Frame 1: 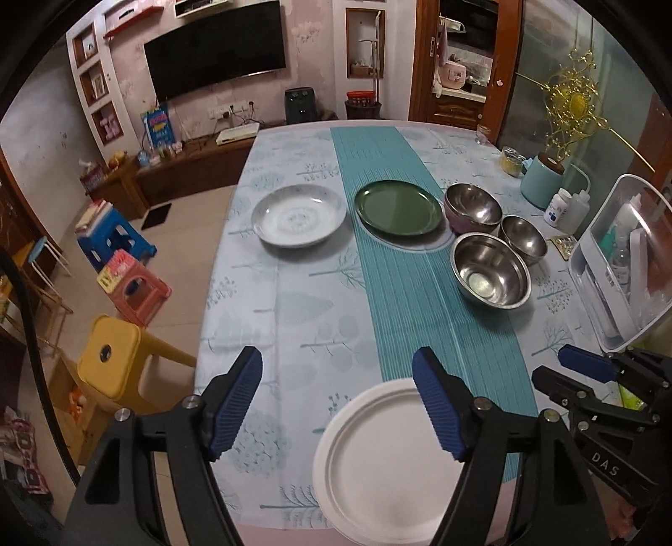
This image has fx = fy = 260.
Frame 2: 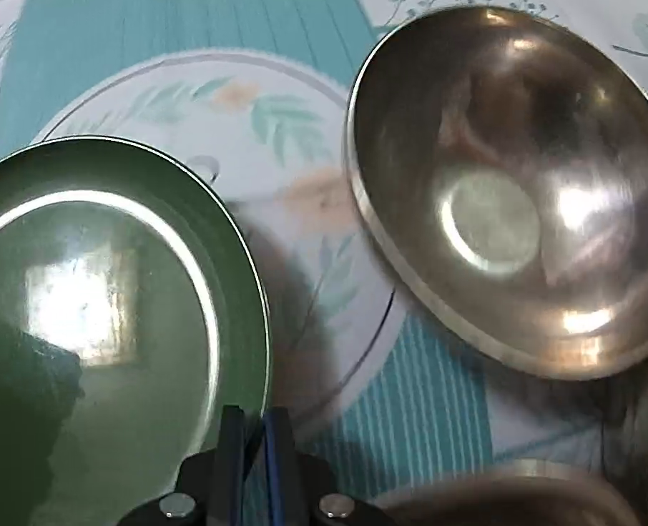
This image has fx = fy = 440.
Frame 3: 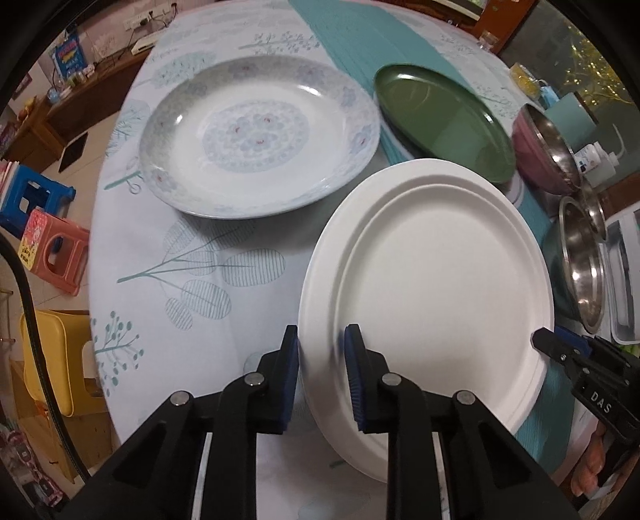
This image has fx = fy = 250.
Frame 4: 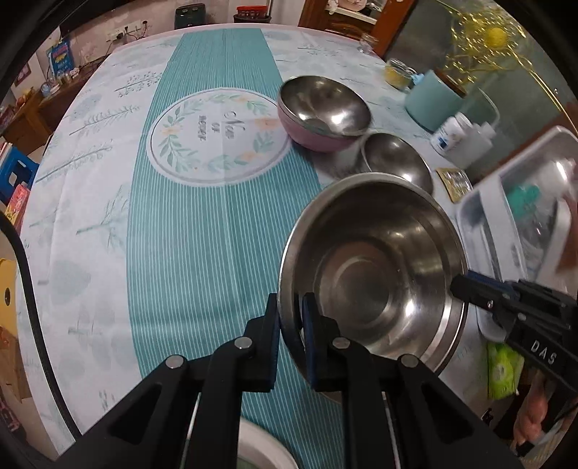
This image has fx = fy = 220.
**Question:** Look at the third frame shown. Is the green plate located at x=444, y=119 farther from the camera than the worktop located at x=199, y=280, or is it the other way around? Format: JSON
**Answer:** {"answer": "green plate"}

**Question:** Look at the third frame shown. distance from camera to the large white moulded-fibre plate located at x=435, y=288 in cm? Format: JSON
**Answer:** {"answer_cm": 12.5}

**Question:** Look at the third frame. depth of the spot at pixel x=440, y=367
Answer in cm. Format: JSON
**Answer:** {"answer_cm": 11.7}

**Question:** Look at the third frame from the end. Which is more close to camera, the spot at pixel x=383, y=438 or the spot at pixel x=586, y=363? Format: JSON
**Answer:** {"answer": "spot at pixel x=586, y=363"}

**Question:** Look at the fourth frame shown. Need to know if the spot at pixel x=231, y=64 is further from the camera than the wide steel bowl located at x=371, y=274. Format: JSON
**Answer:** {"answer": true}

